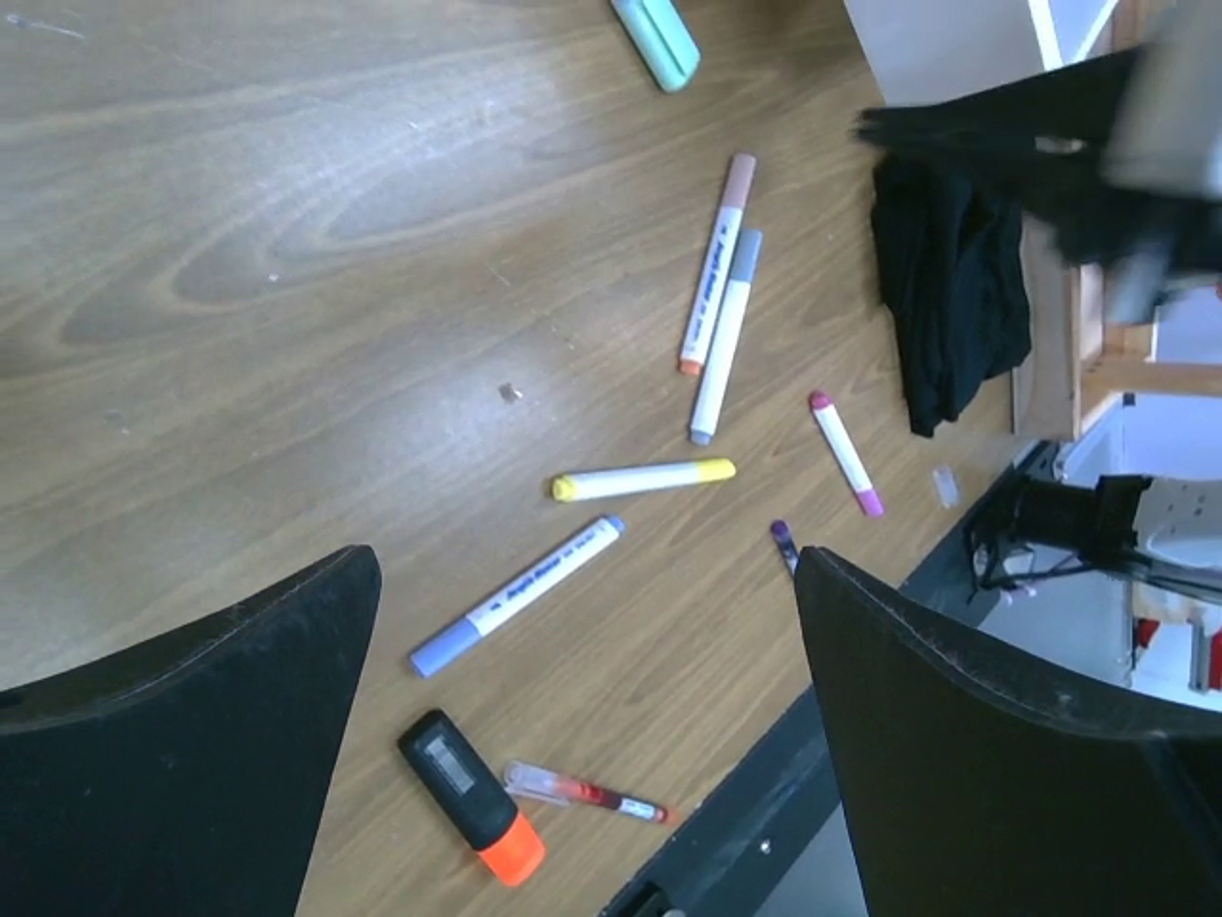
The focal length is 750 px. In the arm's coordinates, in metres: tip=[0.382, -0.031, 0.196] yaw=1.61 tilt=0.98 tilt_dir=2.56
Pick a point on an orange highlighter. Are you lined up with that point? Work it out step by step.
Orange highlighter: pixel (440, 753)
Going straight down, the gripper lands at: (296, 470)
Gap right in the image ≈ 0.052 m
Gap up in the image ≈ -0.130 m
Image right, in the arm's axes = (cos(yaw), sin(yaw)) = (cos(1.61), sin(1.61)) = (-0.039, 0.999)
Image up, in the arm's axes = (-sin(yaw), cos(yaw)) = (-0.999, -0.039)
Move = gap right · image right + gap up · image up = 0.052 · (-0.039, 0.999) + (-0.130) · (-0.999, -0.039) = (0.128, 0.057) m
New position = tip + move = (0.382, -0.031) + (0.128, 0.057) = (0.510, 0.026) m
Length of the move = √(0.128² + 0.057²) = 0.140 m
Lined up (within 0.02 m)? 0.140 ≥ 0.02, so no
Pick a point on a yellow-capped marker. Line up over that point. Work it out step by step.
Yellow-capped marker: pixel (592, 486)
Going straight down, the gripper lands at: (296, 470)
Gap right in the image ≈ 0.137 m
Gap up in the image ≈ -0.019 m
Image right, in the arm's axes = (cos(yaw), sin(yaw)) = (cos(1.61), sin(1.61)) = (-0.039, 0.999)
Image up, in the arm's axes = (-sin(yaw), cos(yaw)) = (-0.999, -0.039)
Move = gap right · image right + gap up · image up = 0.137 · (-0.039, 0.999) + (-0.019) · (-0.999, -0.039) = (0.014, 0.138) m
New position = tip + move = (0.382, -0.031) + (0.014, 0.138) = (0.396, 0.107) m
Length of the move = √(0.014² + 0.138²) = 0.139 m
Lined up to begin with (within 0.02 m)? 0.139 ≥ 0.02, so no
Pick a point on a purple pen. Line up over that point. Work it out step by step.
Purple pen: pixel (778, 530)
Going straight down, the gripper lands at: (296, 470)
Gap right in the image ≈ 0.296 m
Gap up in the image ≈ -0.066 m
Image right, in the arm's axes = (cos(yaw), sin(yaw)) = (cos(1.61), sin(1.61)) = (-0.039, 0.999)
Image up, in the arm's axes = (-sin(yaw), cos(yaw)) = (-0.999, -0.039)
Move = gap right · image right + gap up · image up = 0.296 · (-0.039, 0.999) + (-0.066) · (-0.999, -0.039) = (0.054, 0.298) m
New position = tip + move = (0.382, -0.031) + (0.054, 0.298) = (0.436, 0.267) m
Length of the move = √(0.054² + 0.298²) = 0.303 m
Lined up to begin with (within 0.02 m)? 0.303 ≥ 0.02, so no
